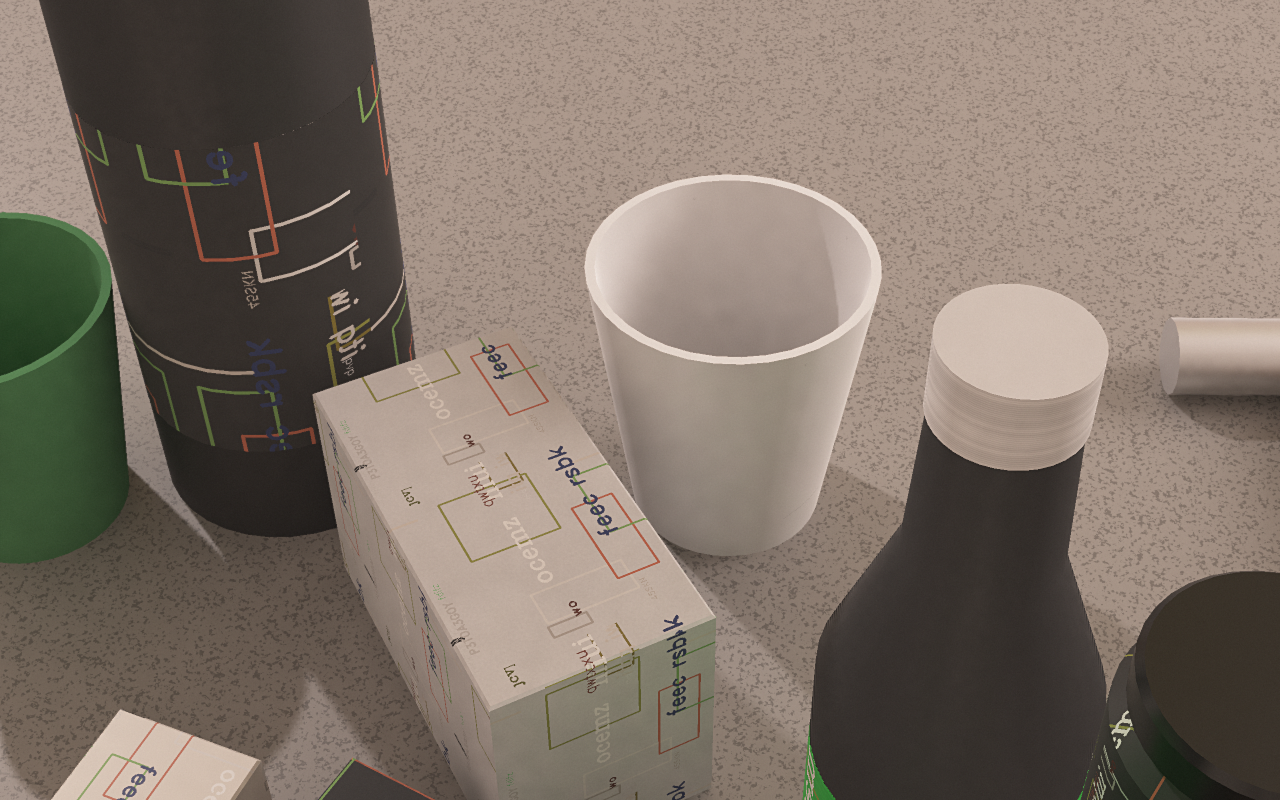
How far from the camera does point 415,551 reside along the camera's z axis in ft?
1.578

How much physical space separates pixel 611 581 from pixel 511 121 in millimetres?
332

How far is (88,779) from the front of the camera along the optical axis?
1.615 ft

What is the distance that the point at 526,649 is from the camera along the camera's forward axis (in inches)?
17.99

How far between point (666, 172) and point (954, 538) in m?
0.422

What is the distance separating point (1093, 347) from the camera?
309mm

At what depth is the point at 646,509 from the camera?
0.586 meters

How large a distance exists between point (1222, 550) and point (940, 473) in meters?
0.294

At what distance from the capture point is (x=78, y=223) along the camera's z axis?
711 millimetres

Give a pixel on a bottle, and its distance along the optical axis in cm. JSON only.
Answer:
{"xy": [975, 578], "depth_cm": 33.2}

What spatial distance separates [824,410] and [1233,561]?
0.149 metres

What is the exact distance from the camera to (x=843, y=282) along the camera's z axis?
56.1 centimetres

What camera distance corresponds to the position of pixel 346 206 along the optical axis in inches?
20.39

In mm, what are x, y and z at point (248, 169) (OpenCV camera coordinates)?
(-106, -63, 490)

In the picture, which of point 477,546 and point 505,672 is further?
point 477,546

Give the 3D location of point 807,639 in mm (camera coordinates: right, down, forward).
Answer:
(52, 74, 557)

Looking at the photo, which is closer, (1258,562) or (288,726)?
(288,726)

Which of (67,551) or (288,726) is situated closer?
(288,726)
